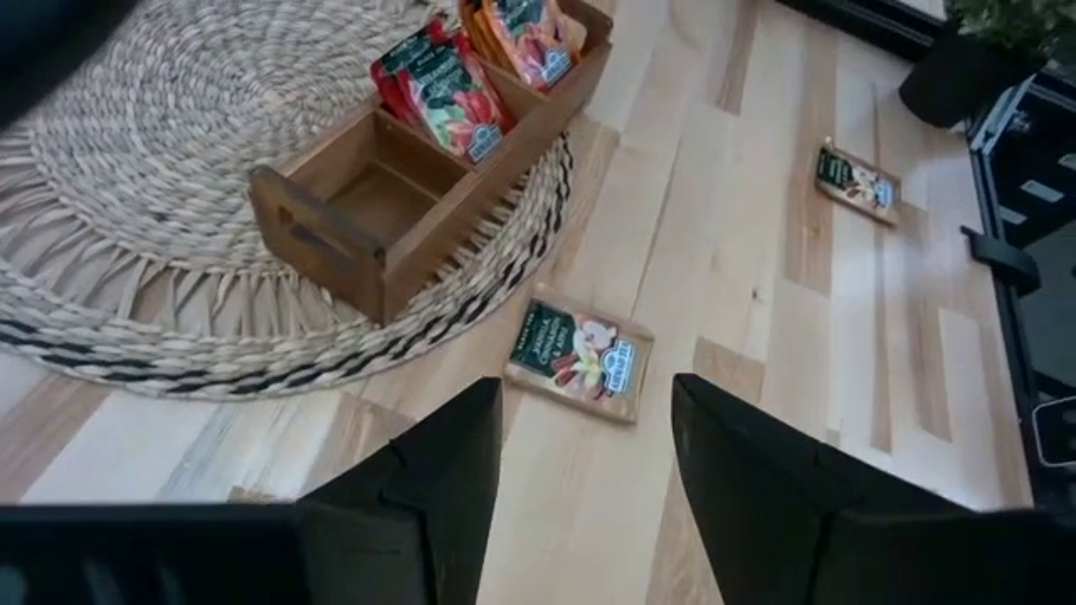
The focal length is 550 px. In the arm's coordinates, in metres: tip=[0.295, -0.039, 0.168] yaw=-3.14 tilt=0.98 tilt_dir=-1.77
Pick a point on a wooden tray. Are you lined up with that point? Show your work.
Wooden tray: pixel (372, 207)
Spot straight below the gripper: (459, 555)
Gap right in the image: about -0.068 m
Gap up in the image: about 0.173 m
Image right, in the arm's axes = (cos(yaw), sin(yaw)) = (cos(-3.14), sin(-3.14)) = (-1.000, -0.002)
Image up, in the arm's axes = (-sin(yaw), cos(yaw)) = (0.002, -1.000)
Move = gap right * image right + gap up * image up = -0.068 * (-1.000, -0.002) + 0.173 * (0.002, -1.000) = (0.068, -0.173) m
Goal = tip + move = (0.295, -0.039) + (0.068, -0.173) = (0.363, -0.212) m
Distance to move = sqrt(0.068^2 + (-0.173)^2) = 0.186 m
Lined up (within 0.02 m)? 0.186 >= 0.02, so no
